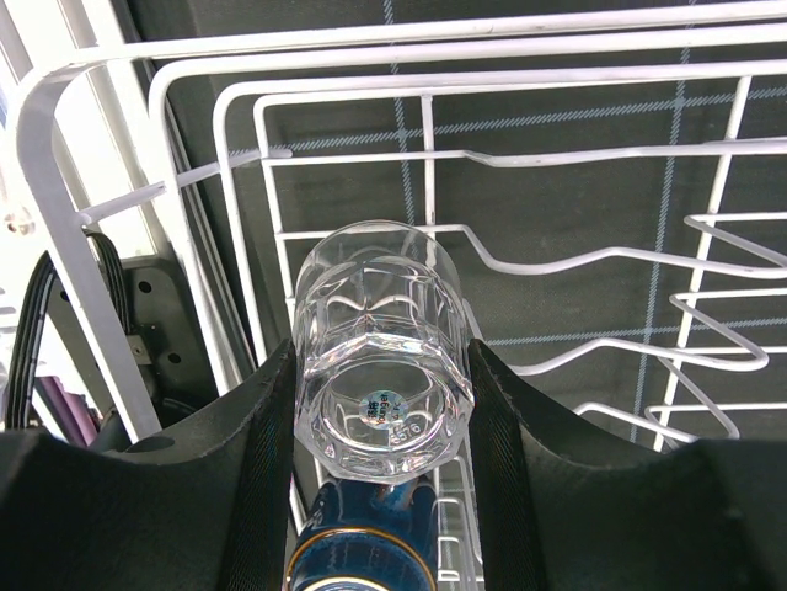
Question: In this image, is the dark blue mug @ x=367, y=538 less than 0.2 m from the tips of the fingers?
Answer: yes

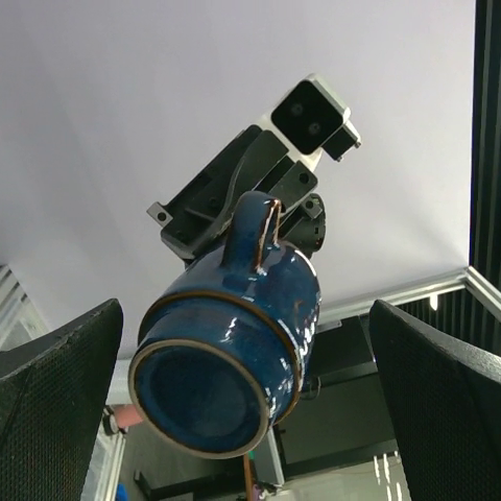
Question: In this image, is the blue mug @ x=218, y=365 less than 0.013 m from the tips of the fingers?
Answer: no

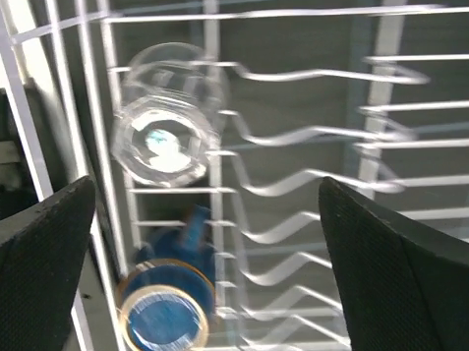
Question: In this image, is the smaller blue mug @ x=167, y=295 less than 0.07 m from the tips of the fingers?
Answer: no

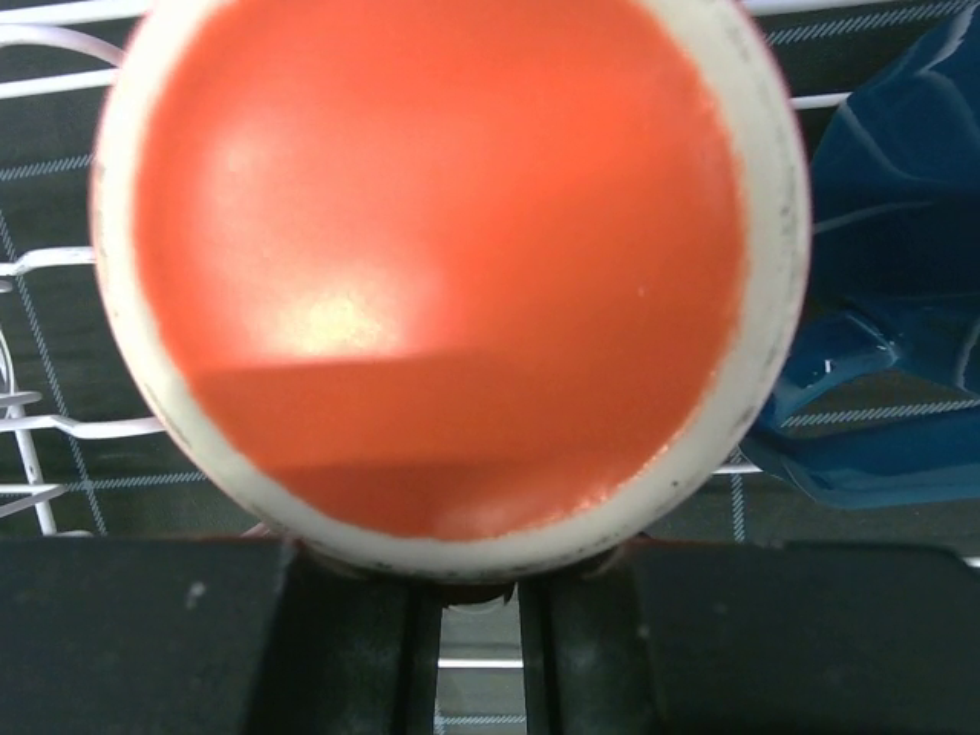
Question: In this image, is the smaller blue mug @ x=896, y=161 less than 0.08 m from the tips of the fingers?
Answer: no

